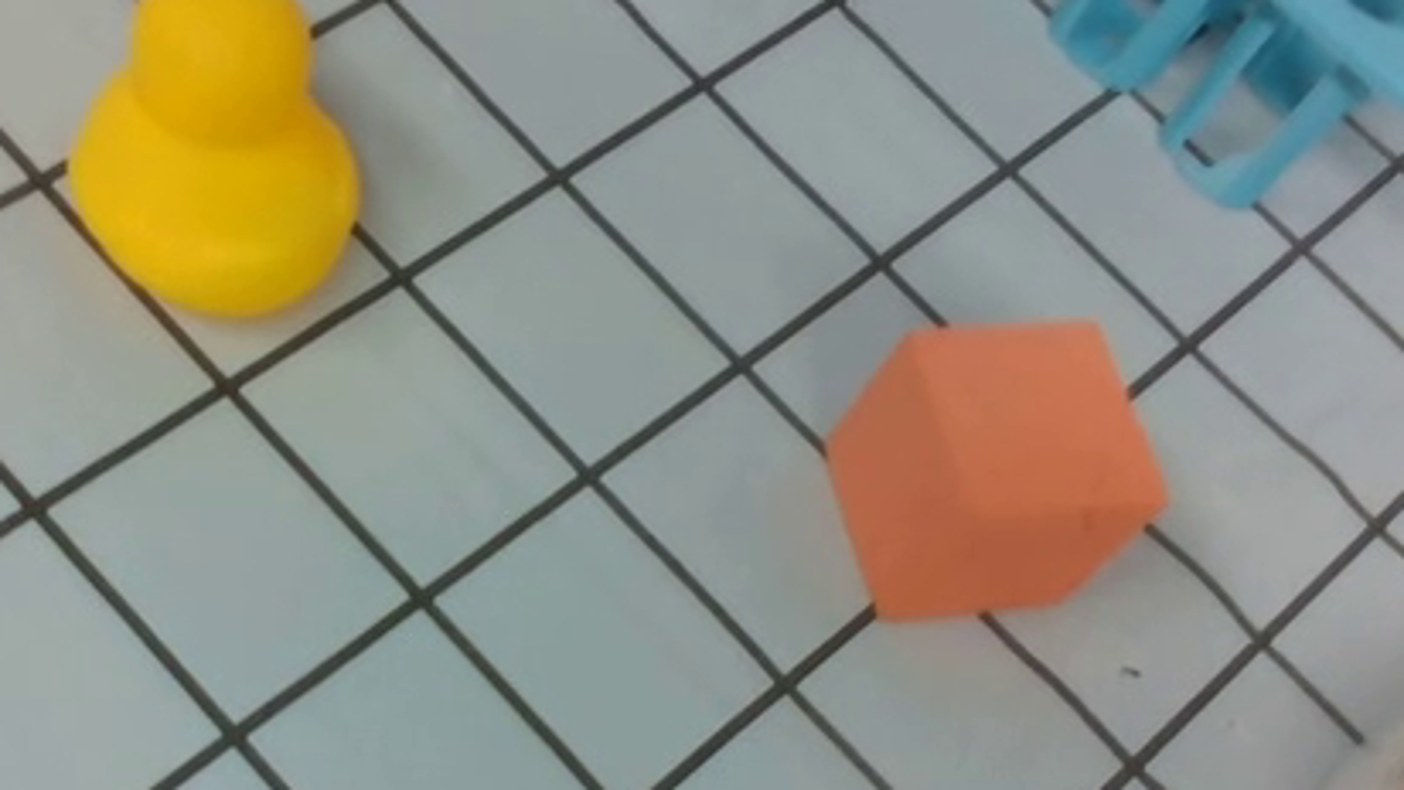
point-to-point distance the yellow duck at <216, 141>–the orange cube at <996, 468>: 5 inches.
the orange cube at <996, 468>_width: 2 inches.
